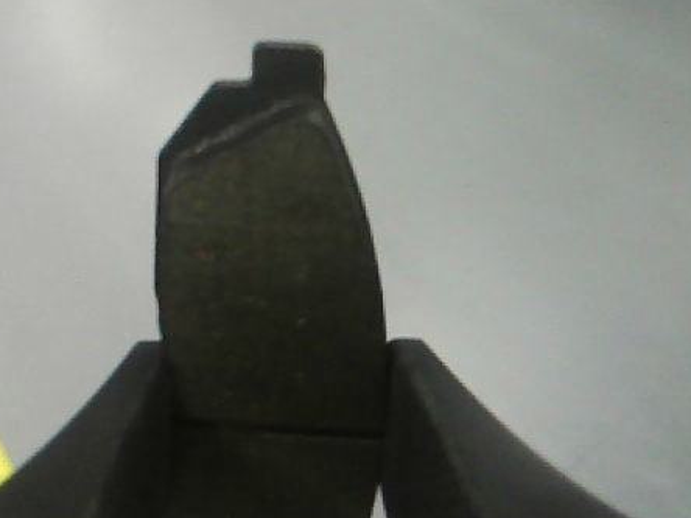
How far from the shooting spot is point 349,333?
0.11m

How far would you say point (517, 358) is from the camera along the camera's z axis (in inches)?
53.16

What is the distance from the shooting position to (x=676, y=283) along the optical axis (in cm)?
147.4

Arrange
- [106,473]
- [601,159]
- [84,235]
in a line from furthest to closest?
[601,159]
[84,235]
[106,473]

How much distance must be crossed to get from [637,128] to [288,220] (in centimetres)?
179.3

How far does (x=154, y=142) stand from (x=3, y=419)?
2.201 feet

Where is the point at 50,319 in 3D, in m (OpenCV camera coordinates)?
(-0.524, 0.109, 1.339)

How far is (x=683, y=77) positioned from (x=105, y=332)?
4.776 feet

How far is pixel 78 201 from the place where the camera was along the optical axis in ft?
5.01

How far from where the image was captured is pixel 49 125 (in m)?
1.68

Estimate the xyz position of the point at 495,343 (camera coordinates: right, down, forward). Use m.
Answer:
(0.257, 0.143, 1.369)

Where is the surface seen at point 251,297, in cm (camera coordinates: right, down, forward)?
(-1.3, 0.6, 10.9)

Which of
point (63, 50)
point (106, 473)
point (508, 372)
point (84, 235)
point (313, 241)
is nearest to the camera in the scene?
point (106, 473)

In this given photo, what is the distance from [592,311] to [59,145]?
1.14 metres

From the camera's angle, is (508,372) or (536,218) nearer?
(508,372)

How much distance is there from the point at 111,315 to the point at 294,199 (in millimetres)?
1315

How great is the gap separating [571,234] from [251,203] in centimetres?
150.2

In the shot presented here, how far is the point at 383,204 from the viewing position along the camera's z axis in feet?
5.14

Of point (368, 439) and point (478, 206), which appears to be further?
point (478, 206)

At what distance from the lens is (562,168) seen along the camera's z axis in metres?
1.66

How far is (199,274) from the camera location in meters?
0.11

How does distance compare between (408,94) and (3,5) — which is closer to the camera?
(408,94)

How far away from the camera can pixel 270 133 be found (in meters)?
0.10
